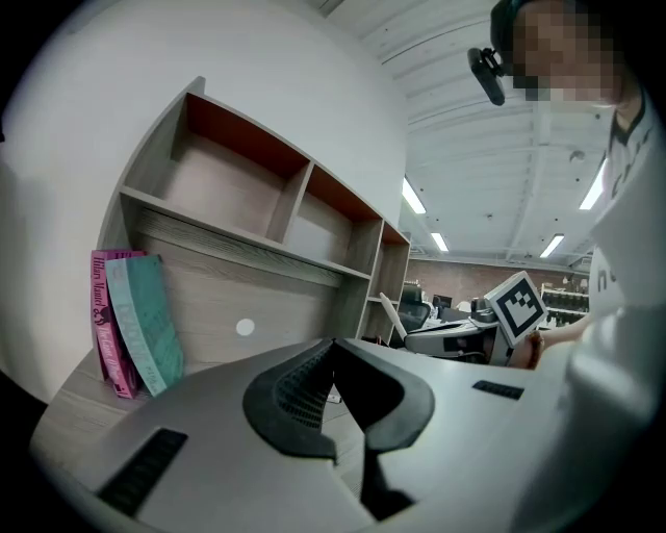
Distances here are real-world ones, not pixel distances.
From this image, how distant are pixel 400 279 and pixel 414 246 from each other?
471.2 centimetres

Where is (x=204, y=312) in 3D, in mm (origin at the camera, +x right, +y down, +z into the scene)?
(-306, 119, 311)

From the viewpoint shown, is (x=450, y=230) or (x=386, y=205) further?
(x=450, y=230)

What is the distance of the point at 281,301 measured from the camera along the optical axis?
0.443 meters

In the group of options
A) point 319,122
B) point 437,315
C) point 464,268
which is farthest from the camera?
point 464,268

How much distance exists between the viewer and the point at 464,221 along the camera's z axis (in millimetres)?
2771

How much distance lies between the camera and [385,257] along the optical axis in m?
0.751

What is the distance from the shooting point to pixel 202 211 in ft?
0.961

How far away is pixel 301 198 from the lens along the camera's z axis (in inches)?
12.33

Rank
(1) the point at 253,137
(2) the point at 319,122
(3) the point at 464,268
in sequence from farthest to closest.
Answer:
(3) the point at 464,268
(2) the point at 319,122
(1) the point at 253,137

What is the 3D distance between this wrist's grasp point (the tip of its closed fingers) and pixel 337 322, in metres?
0.458

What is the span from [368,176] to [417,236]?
4403 mm

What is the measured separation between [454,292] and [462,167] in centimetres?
400.0

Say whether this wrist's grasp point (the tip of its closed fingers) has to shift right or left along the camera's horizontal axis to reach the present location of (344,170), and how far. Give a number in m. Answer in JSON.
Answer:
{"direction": "right", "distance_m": 0.046}

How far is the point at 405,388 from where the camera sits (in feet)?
0.163

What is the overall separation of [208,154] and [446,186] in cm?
306.9

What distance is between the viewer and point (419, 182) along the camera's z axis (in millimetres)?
2290

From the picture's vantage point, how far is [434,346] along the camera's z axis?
167 mm

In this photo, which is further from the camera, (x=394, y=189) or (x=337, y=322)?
(x=394, y=189)

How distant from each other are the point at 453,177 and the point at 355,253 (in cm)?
256.5

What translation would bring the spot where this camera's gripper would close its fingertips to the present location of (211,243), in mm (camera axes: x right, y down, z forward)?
(-277, -100, 194)

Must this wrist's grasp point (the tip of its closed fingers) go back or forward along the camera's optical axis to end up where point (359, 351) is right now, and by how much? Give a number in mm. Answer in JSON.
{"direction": "back", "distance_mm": 23}

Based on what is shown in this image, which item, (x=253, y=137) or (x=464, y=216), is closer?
(x=253, y=137)

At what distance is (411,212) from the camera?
3264mm

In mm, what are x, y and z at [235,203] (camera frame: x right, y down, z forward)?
(-236, -149, 340)

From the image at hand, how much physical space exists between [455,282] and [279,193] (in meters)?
5.675

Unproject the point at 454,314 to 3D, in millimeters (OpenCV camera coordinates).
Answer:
(1813, 755, 1913)
